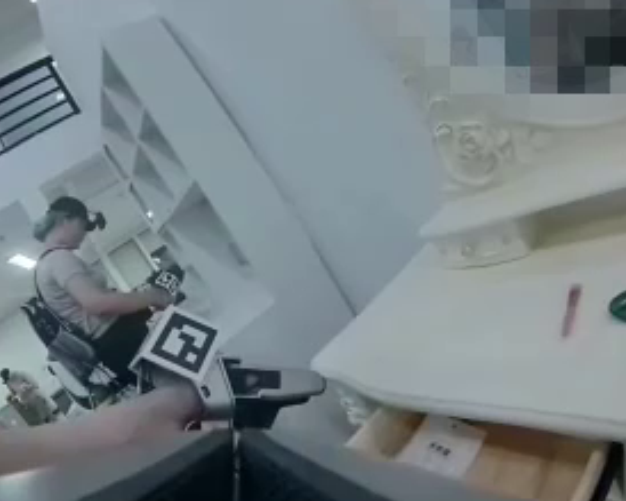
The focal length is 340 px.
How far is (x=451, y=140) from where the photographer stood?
0.648m

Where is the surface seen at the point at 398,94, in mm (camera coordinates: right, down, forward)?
(193, -334, 722)

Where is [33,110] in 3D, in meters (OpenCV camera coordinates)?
(-2.712, -1.446, 2.580)

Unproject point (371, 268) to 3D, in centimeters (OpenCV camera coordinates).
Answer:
(19.1, 6.0, 114.1)

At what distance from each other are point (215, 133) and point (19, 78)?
321.7cm

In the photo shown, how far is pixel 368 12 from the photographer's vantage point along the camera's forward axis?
23.59 inches

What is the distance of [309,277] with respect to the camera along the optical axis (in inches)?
50.00

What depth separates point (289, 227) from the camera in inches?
49.06

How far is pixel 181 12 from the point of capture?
40.34 inches

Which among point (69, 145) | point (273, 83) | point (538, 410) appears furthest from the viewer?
point (69, 145)

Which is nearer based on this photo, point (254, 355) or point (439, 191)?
point (439, 191)

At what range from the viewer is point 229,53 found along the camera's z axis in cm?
100.6

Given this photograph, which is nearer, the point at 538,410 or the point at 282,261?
the point at 538,410

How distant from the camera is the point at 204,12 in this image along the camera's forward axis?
0.956m

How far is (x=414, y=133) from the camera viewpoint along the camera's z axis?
756 mm

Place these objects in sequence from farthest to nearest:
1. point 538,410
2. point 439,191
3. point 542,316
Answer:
point 439,191
point 542,316
point 538,410

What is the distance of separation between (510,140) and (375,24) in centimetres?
32.5

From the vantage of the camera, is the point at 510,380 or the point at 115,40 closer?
the point at 510,380

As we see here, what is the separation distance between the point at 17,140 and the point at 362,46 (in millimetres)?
3465

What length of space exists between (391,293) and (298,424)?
0.748 m

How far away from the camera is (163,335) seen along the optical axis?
1.006ft

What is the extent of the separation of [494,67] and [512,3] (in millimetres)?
110

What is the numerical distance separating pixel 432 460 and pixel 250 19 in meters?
1.090
